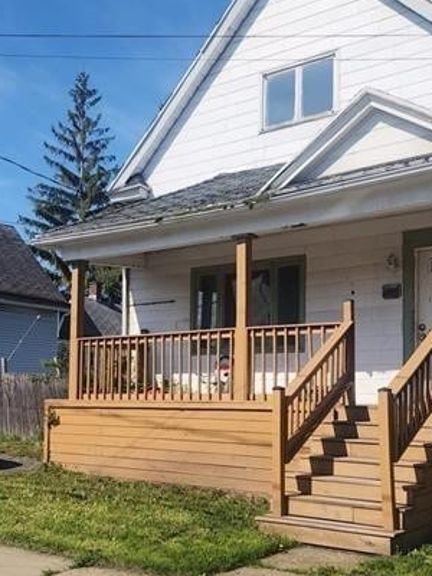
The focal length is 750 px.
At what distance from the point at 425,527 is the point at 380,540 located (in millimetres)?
912

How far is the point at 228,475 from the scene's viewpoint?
9750 millimetres

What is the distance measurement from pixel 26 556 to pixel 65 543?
1.27 ft

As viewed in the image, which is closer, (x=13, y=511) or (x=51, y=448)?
(x=13, y=511)

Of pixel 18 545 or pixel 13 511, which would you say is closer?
pixel 18 545

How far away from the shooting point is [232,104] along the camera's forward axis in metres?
13.6

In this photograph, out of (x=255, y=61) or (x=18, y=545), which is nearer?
(x=18, y=545)

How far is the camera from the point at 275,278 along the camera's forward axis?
12315 millimetres

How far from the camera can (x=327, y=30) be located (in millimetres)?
12657

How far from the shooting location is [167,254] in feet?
44.6

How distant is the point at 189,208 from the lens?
11.2 m

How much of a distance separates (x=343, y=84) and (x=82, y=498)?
24.8 feet

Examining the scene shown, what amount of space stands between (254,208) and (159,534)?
4905mm

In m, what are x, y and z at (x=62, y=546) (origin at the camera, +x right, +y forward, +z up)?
(-1.43, 6.78, -2.41)

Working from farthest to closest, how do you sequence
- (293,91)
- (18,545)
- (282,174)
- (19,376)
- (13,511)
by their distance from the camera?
(19,376)
(293,91)
(282,174)
(13,511)
(18,545)

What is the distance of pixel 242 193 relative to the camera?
440 inches

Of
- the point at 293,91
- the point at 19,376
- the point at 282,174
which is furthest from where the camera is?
the point at 19,376

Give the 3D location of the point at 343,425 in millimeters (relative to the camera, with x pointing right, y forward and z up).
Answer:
(1436, 8429, -1557)

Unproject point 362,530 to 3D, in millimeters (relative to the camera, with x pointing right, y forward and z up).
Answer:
(1334, 6748, -2217)

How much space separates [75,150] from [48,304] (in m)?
21.5

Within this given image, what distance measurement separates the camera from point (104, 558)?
6.42m

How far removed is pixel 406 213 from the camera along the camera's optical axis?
1059 centimetres

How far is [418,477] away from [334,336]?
218cm
